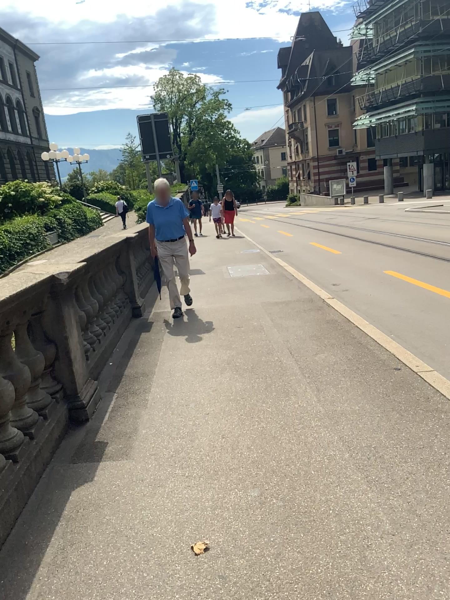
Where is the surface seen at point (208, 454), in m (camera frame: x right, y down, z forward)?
(-0.09, 0.92, 2.85)

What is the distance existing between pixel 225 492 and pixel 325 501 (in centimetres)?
49

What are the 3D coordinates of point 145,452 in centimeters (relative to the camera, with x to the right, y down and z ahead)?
(-46, 93, 292)

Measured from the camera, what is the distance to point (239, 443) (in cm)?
296

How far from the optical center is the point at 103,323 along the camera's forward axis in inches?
193

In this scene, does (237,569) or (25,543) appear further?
(25,543)

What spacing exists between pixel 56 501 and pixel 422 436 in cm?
200

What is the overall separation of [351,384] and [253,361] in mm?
960

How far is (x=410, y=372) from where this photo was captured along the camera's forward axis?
3.74 m

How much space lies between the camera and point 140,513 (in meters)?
2.35

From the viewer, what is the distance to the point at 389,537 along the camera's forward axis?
208cm

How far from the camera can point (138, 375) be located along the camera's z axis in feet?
13.8

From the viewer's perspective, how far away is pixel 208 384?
390cm

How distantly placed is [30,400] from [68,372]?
59 centimetres

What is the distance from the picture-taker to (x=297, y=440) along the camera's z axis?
9.64 feet

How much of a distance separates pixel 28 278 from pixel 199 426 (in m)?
1.39

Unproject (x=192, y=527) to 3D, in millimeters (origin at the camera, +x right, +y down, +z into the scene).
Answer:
(-141, 1040, 2225)

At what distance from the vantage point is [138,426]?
10.7 ft

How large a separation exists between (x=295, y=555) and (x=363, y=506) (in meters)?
0.45
